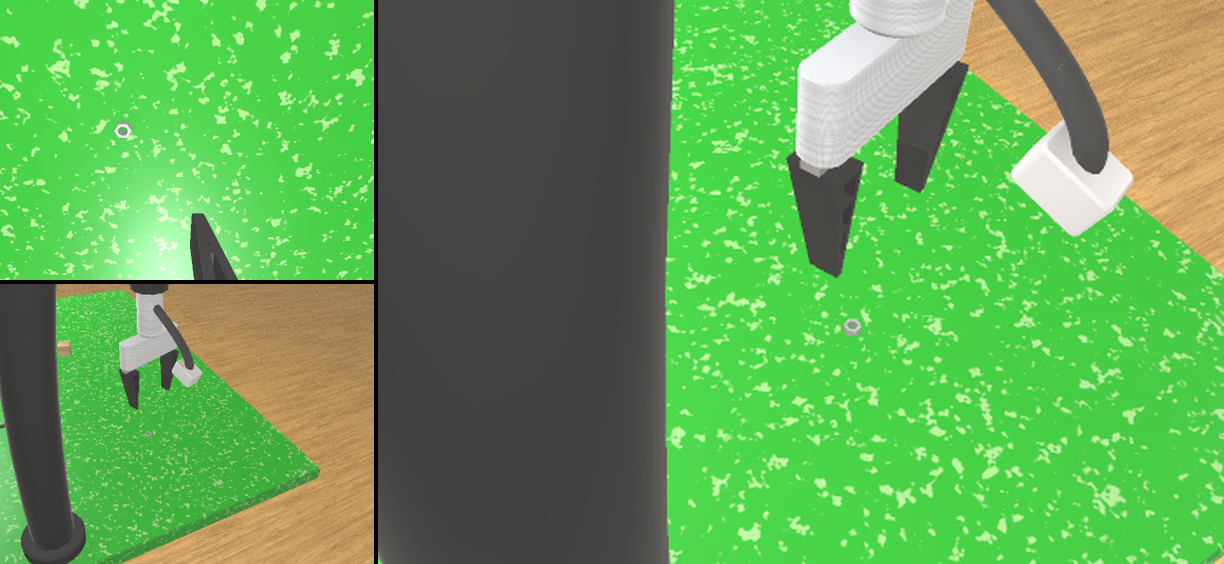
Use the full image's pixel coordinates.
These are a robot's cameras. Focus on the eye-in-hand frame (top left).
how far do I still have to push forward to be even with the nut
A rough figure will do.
About 9 centimetres

